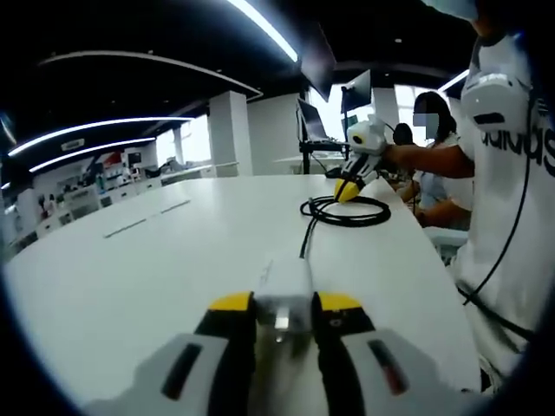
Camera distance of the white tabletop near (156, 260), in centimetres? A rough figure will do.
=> 20cm
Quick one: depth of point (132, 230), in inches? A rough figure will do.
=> 12in
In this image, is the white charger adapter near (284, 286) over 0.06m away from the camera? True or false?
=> true
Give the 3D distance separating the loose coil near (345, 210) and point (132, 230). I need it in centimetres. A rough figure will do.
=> 47cm
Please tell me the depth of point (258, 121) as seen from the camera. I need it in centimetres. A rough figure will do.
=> 503cm
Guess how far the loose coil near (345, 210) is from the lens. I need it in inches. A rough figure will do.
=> 13in
